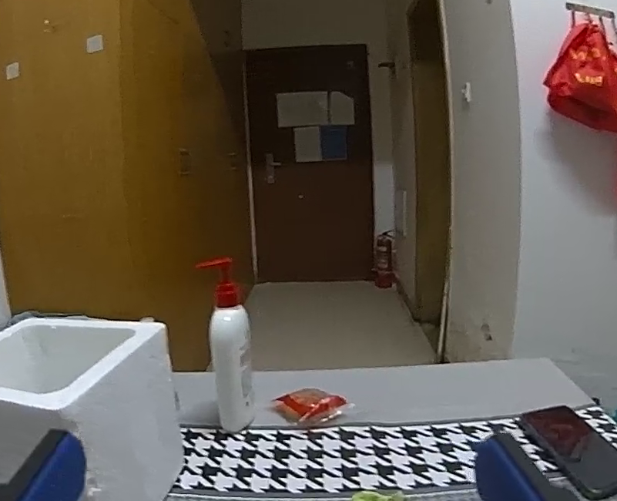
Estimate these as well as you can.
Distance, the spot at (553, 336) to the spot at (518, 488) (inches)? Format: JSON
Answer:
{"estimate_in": 61.5}
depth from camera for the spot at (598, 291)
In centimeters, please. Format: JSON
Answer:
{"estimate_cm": 138.1}
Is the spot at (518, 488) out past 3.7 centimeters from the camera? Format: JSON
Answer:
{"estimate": true}
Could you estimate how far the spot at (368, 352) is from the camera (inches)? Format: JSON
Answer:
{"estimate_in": 102.3}
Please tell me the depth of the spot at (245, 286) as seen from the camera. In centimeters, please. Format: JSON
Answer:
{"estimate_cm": 370.7}
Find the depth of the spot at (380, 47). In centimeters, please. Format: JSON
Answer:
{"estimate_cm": 374.9}
